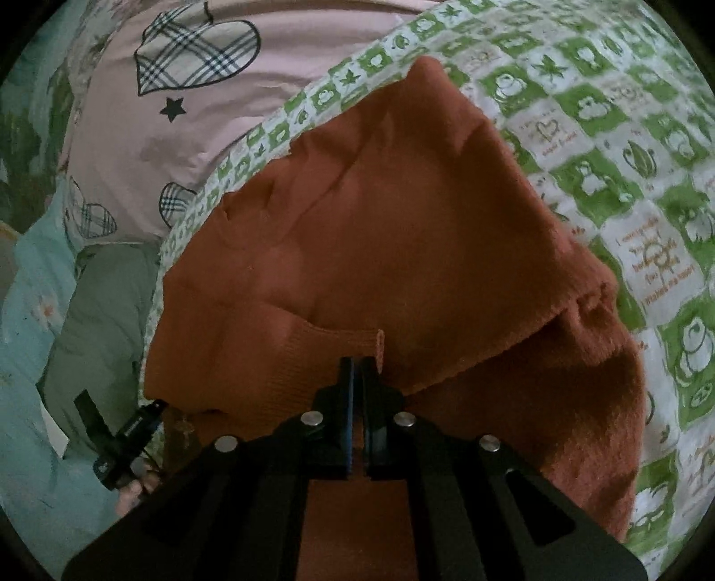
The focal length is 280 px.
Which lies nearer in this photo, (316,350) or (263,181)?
(316,350)

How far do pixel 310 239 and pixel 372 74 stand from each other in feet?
0.716

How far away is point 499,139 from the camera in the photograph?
115 mm

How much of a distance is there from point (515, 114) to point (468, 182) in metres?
0.070

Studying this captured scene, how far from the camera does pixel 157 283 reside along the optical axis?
19.48 inches

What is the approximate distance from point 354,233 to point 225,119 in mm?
337

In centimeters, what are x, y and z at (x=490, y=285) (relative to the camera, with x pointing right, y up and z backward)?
(5.4, 0.4, -9.9)

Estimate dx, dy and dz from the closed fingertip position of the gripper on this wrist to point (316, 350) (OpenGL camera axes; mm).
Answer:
(-21, 7, -16)

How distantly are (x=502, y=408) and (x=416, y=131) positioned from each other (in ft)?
0.552

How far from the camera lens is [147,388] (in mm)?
289

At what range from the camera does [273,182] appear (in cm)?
25.6

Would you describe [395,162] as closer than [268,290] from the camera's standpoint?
Yes

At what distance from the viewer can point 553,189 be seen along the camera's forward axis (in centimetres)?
10.4

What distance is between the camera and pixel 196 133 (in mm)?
332

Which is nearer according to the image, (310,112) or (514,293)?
(514,293)

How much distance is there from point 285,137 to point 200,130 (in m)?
0.167

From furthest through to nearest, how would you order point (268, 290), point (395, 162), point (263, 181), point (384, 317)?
point (263, 181) → point (268, 290) → point (395, 162) → point (384, 317)

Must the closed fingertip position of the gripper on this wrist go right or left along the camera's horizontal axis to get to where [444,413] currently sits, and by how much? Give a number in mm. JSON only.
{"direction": "right", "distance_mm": 38}

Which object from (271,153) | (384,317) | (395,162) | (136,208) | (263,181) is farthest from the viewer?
(136,208)

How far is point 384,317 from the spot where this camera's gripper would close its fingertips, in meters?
0.033

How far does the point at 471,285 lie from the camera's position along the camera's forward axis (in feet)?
0.357

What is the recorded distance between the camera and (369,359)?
119 mm

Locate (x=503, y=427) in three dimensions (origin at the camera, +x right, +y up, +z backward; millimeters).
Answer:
(57, -50, -84)

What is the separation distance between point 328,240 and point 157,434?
1.386 ft

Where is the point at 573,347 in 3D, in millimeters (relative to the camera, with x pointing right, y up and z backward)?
(72, -17, -67)

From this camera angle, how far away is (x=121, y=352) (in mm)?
431

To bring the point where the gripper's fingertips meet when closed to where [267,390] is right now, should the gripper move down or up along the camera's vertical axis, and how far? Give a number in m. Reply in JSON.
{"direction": "down", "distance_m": 0.021}
